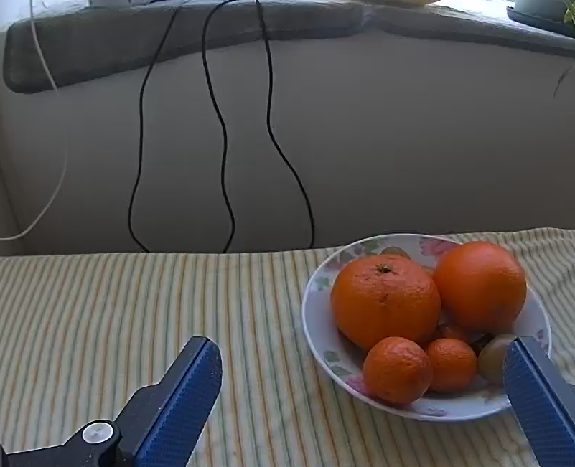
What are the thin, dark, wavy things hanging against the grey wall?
Black cables
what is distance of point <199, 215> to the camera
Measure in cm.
roughly 53.5 cm
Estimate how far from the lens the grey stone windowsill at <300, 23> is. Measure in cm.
roughly 43.0 cm
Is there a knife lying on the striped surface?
No, there isn't.
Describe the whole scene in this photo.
A bowl with a floral pattern holds several orange fruits and sits on a striped cloth surface. Behind it is a plain grey wall with thin cables hanging down from a ledge. Dark gripper fingers reach in from the bottom corners.
